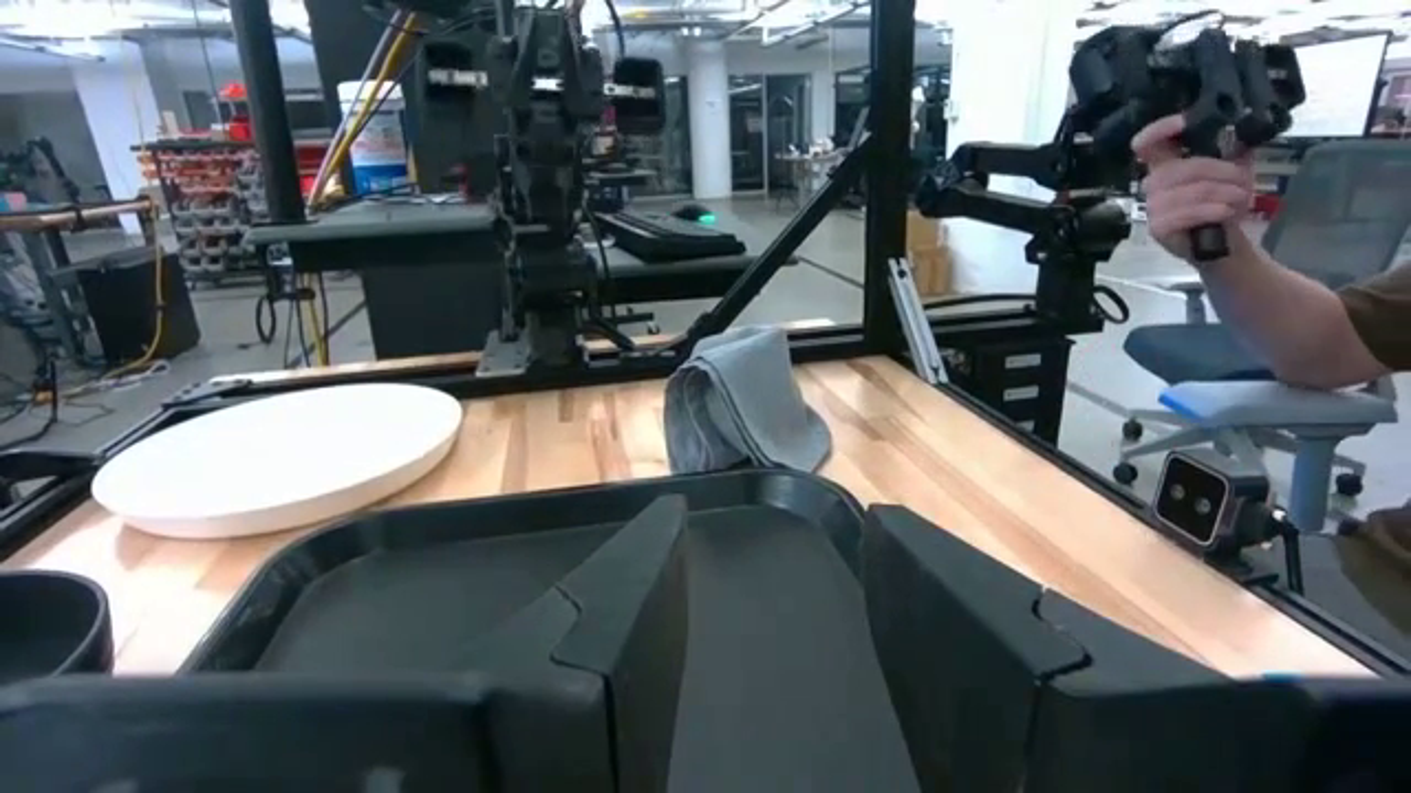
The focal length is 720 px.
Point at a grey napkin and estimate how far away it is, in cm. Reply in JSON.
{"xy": [741, 417], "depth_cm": 53.9}
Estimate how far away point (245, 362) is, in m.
3.54
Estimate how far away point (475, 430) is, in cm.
65.5
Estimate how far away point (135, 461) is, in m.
0.56
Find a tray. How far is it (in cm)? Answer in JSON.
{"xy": [380, 595], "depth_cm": 40.9}
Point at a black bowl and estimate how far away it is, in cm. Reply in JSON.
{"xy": [56, 620], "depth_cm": 30.7}
